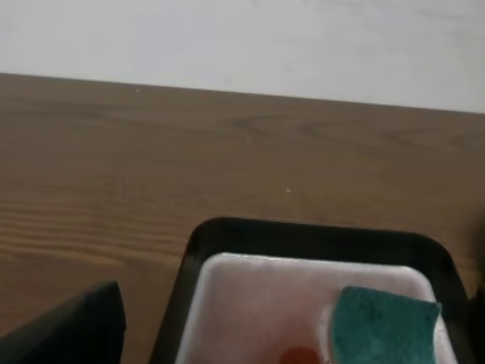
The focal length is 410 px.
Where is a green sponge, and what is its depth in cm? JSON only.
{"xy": [383, 321], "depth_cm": 25.2}
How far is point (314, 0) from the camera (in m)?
0.529
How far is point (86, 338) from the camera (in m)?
0.078
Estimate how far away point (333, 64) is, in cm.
57.6
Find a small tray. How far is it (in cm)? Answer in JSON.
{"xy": [257, 238], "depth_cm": 32.2}
